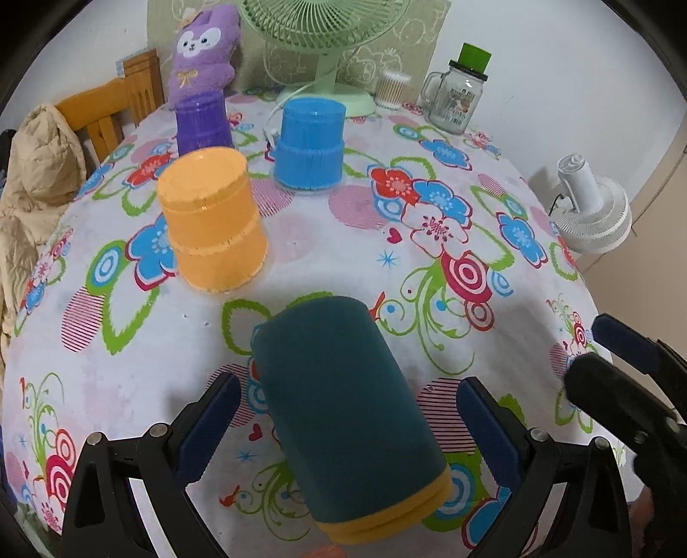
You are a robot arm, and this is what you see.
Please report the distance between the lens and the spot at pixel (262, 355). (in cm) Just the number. 11.5
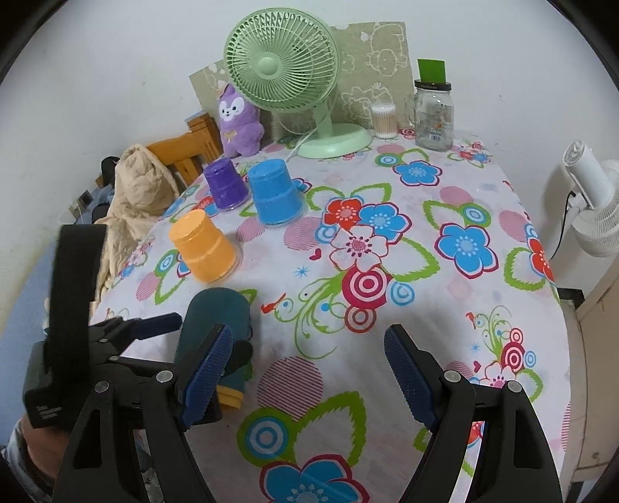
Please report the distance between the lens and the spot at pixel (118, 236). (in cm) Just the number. 50.8
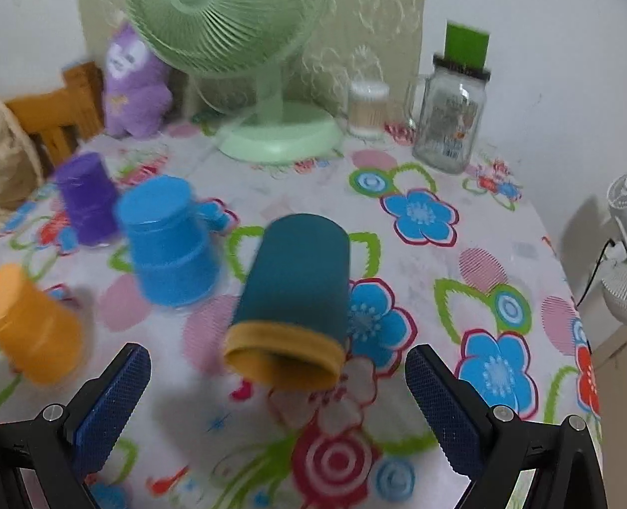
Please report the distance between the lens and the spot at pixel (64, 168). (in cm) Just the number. 21.1
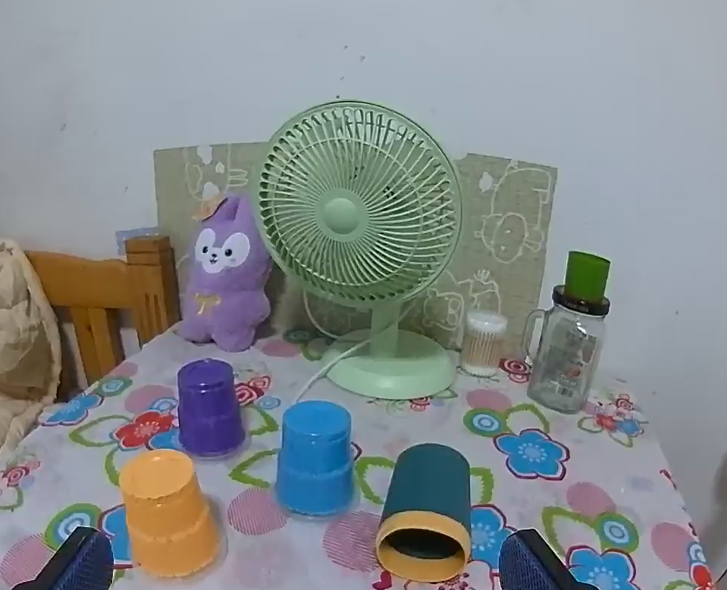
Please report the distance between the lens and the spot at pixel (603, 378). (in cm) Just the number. 62.5
